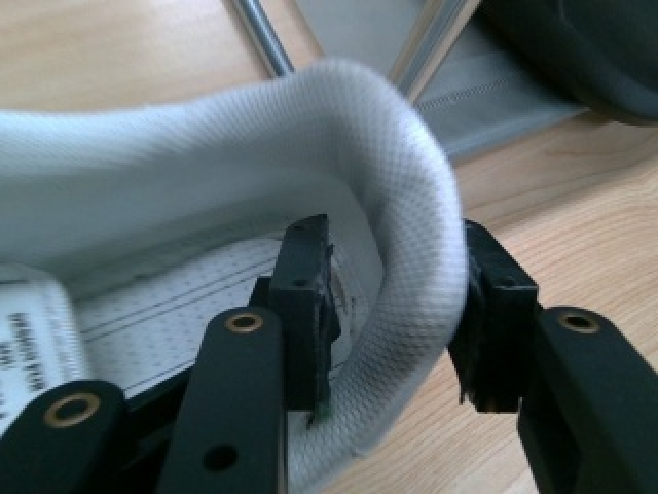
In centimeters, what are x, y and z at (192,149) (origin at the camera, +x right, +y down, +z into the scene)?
(-3.6, -2.5, 11.6)

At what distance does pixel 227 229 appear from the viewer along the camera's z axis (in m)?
0.15

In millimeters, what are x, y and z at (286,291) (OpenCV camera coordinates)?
(-7, 7, 75)

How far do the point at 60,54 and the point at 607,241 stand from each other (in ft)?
0.79

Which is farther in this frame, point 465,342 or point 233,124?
point 233,124

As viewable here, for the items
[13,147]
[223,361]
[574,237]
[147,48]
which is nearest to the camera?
[223,361]

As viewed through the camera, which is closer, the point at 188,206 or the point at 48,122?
the point at 48,122

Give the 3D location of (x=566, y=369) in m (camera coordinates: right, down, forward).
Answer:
(0.034, 0.017, 0.063)

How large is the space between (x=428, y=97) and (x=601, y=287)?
11.2 cm

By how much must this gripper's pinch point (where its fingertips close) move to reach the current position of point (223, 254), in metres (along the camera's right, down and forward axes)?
(-0.048, -0.004, 0.040)

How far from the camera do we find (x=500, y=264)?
83mm

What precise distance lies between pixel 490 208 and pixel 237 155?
0.12 meters

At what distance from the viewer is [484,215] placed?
19.0cm

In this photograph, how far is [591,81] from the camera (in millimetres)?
190

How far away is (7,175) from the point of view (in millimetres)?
103

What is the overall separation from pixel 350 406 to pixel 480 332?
29 millimetres

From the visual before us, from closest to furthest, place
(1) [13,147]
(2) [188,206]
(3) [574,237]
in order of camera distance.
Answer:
(1) [13,147]
(2) [188,206]
(3) [574,237]

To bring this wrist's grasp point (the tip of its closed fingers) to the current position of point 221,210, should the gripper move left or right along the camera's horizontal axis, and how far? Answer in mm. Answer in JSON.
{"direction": "left", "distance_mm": 47}

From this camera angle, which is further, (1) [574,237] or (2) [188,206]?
(1) [574,237]

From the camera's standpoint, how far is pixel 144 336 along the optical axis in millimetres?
140

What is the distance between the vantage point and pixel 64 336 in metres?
0.12

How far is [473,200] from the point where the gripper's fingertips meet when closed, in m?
0.10

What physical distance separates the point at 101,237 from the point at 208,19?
10.9 centimetres

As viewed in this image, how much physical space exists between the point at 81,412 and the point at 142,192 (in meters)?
0.08

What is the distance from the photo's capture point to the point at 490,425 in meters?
0.16

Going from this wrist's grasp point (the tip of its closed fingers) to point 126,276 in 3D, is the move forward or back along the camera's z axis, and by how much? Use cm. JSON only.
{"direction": "forward", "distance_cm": 3.1}

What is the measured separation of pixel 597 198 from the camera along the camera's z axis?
0.21 metres
